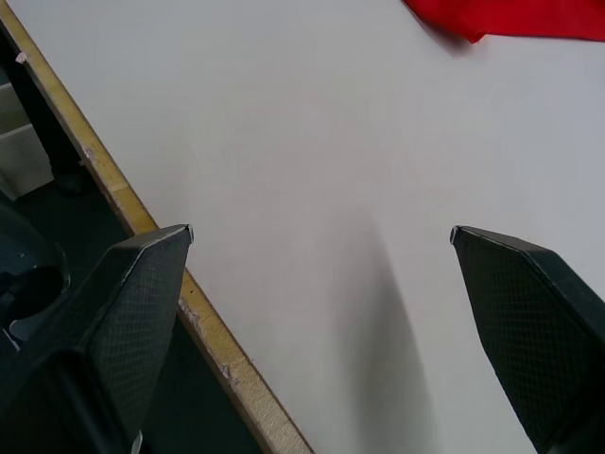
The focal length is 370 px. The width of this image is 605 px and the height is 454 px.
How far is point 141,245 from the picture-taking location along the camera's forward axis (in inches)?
2.87

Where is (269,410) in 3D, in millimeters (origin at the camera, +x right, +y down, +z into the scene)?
(-8, 48, 95)

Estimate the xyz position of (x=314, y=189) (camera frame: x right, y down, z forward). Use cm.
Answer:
(0.4, -1.3, 13.7)

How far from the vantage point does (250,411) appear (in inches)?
3.69

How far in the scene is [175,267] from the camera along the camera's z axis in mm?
89

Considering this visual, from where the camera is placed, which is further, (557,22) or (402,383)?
(557,22)

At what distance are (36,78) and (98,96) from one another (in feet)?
0.103

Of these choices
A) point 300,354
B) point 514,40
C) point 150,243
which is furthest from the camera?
point 514,40

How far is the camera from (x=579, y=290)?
63 mm

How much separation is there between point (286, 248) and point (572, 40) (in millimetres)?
273

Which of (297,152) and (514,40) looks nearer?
(297,152)

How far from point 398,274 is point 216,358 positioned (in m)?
0.063

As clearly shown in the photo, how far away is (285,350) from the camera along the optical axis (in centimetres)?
10.3

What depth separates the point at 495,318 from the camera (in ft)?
0.256

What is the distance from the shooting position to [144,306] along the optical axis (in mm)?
68

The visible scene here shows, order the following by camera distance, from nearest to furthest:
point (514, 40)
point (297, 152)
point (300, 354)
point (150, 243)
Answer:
1. point (150, 243)
2. point (300, 354)
3. point (297, 152)
4. point (514, 40)

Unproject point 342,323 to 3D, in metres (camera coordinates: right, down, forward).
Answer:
(0.012, 0.030, 0.111)

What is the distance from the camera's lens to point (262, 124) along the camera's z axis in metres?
0.152

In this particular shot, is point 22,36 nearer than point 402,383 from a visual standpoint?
No

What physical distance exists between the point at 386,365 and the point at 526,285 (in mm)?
51

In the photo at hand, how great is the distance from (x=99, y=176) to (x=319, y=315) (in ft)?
0.291

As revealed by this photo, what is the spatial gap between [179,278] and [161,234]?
0.013 metres

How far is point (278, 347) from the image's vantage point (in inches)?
4.08
